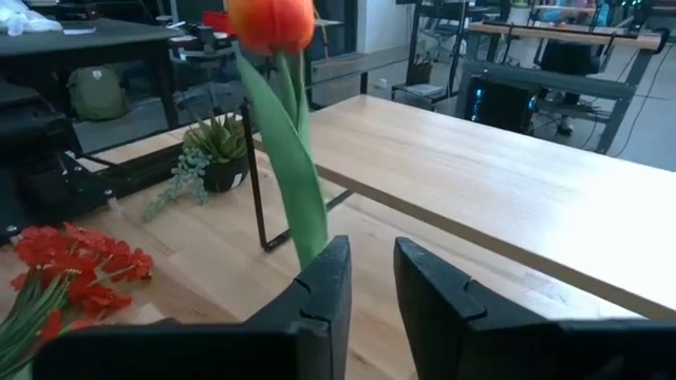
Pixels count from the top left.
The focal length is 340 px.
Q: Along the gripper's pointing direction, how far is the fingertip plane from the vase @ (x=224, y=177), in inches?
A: About 15 in
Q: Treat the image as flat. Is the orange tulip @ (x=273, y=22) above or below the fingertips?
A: Above
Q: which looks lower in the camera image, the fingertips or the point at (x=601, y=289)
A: The point at (x=601, y=289)
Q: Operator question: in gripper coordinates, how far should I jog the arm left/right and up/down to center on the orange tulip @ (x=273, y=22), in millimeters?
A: 36 mm to the left and 68 mm up
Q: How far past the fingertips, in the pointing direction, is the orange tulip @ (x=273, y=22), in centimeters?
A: About 4 cm
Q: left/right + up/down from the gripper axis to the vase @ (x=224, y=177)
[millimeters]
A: 191 mm to the left and 107 mm down
